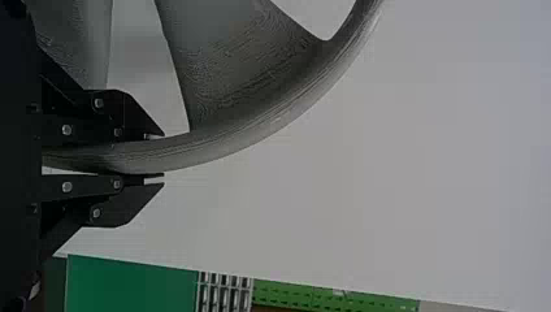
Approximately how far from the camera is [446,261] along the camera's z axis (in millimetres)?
363

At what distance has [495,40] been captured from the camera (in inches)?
13.47

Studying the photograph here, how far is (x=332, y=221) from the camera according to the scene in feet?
1.192

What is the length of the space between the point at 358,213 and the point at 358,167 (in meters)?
0.061

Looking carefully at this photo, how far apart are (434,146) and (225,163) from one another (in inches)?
10.48

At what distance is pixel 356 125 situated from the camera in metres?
0.353

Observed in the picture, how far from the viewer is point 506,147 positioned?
0.351 metres

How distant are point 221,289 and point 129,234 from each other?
84.8 centimetres

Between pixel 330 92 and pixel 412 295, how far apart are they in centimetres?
28.7

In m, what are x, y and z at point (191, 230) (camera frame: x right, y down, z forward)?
(-0.112, 0.095, 0.368)

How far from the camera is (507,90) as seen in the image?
1.135 feet

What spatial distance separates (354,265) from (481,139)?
228 mm

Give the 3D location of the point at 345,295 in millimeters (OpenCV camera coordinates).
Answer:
(299, 602, 1224)

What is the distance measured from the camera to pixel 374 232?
1.190ft

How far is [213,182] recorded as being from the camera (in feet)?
1.188

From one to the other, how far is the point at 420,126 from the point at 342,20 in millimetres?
165

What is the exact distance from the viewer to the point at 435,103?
349 mm

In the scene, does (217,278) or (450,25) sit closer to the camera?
(450,25)

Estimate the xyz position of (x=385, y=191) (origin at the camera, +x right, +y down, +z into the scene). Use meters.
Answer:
(0.139, 0.042, 0.359)
